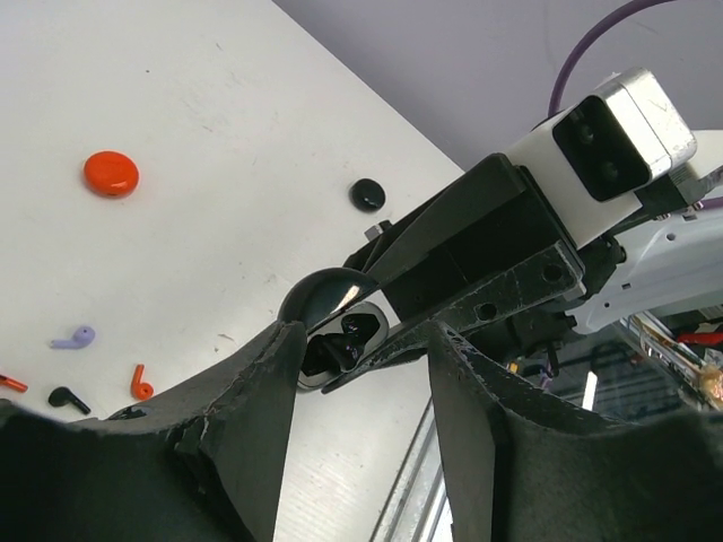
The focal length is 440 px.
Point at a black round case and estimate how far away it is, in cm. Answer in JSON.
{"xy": [367, 195], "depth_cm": 59.9}
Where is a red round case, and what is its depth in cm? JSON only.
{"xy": [111, 172], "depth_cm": 44.0}
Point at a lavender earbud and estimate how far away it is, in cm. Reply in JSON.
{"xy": [80, 337], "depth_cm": 37.8}
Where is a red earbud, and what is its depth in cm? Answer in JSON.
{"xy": [141, 385], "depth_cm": 38.5}
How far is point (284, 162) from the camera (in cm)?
57.4
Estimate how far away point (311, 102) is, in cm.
64.6
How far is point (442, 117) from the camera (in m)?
0.753
